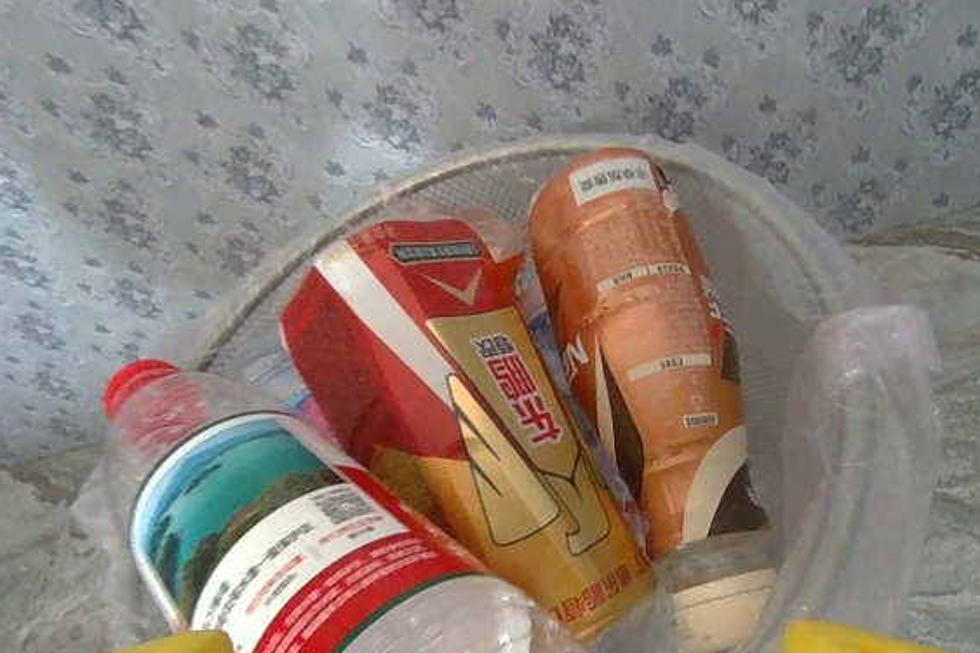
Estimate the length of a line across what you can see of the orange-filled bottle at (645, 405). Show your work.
True size ~ 4.8 cm
Opposite edges: (595, 425), (739, 369)
Size in pixels = sqrt((739 - 595)**2 + (425 - 369)**2) = 155 px
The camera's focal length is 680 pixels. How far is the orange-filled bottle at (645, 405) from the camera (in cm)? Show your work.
Depth = focal length * true size / size in pixels = 680 * 4.8 / 155 = 21.1 cm
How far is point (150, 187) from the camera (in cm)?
49.0
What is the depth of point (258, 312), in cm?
30.2
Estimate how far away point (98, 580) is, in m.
0.652
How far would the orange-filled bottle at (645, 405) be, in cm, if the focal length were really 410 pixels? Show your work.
Depth = focal length * true size / size in pixels = 410 * 4.8 / 155 = 12.7 cm
